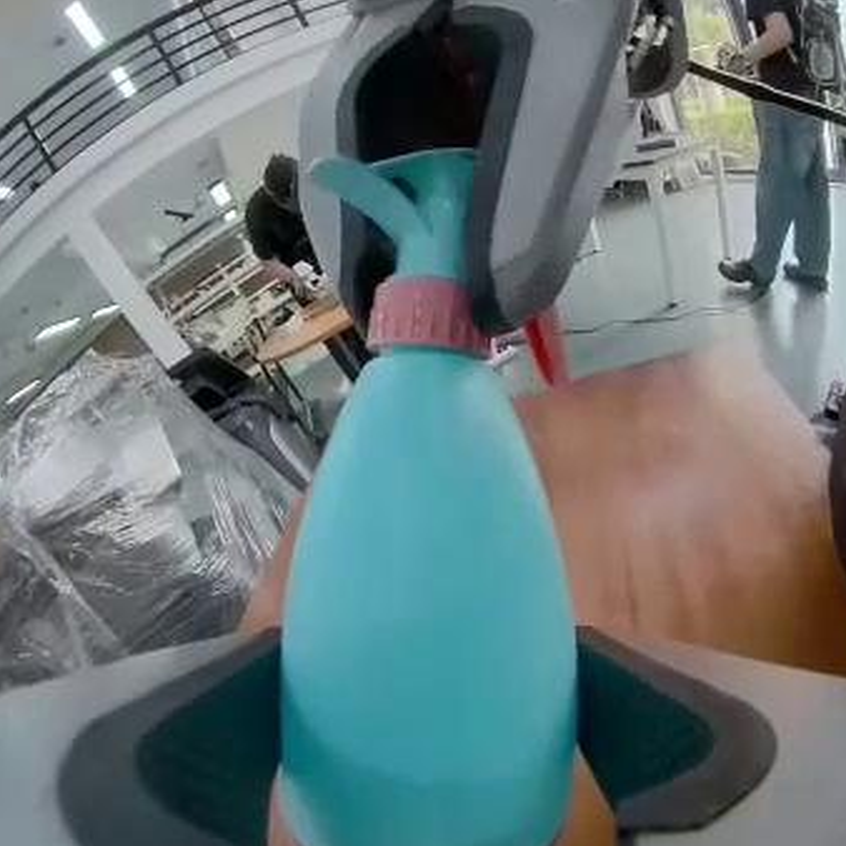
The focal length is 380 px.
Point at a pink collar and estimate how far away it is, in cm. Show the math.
Pixel: (429, 311)
Edge pixels: (372, 310), (472, 318)
Size in pixels = √((472 - 372)² + (318 - 310)²) = 100 px
True size ≈ 2.1 cm
Distance = focal length × true size / size in pixels = 380 × 2.1 / 100 = 8.0 cm
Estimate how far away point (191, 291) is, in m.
3.216
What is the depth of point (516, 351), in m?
2.119
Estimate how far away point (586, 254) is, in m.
2.830
